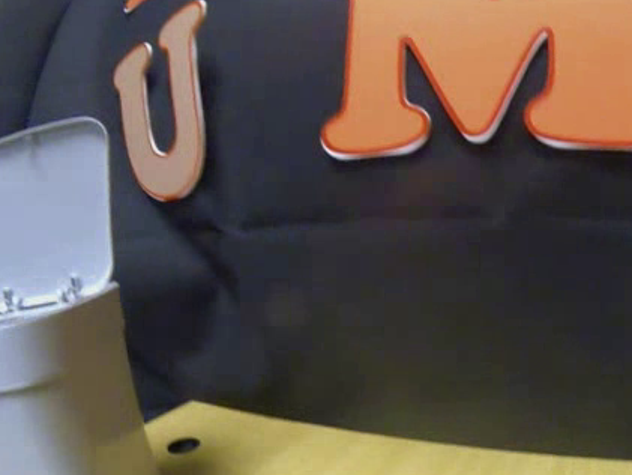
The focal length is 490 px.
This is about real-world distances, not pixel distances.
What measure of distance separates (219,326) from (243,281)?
97mm

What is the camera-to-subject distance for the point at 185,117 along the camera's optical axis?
62.2cm

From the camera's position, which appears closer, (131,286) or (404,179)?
(404,179)

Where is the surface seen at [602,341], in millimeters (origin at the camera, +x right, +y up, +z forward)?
(284, -112, 407)

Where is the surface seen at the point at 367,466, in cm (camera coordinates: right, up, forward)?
(4.5, -29.8, 50.3)

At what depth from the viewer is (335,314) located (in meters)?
0.57

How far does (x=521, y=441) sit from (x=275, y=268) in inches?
15.14

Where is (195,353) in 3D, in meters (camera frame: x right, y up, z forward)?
(-0.195, -0.188, 0.724)

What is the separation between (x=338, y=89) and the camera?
1.661 feet

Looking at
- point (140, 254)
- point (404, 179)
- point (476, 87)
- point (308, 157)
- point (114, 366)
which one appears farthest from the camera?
point (140, 254)

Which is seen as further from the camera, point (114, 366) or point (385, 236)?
point (385, 236)

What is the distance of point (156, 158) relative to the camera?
2.230 ft

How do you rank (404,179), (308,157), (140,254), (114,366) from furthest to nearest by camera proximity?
1. (140,254)
2. (308,157)
3. (404,179)
4. (114,366)

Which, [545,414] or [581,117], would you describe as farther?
[545,414]

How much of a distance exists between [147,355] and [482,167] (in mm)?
636

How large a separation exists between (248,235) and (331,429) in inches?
12.28

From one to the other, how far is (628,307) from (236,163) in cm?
48.7

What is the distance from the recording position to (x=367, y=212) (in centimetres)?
51.6

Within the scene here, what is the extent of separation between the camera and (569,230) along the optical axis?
40.5 centimetres

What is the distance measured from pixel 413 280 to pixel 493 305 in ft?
0.30

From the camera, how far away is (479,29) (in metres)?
0.41

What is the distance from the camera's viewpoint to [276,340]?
24.87 inches

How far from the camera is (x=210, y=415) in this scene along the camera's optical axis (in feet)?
2.35
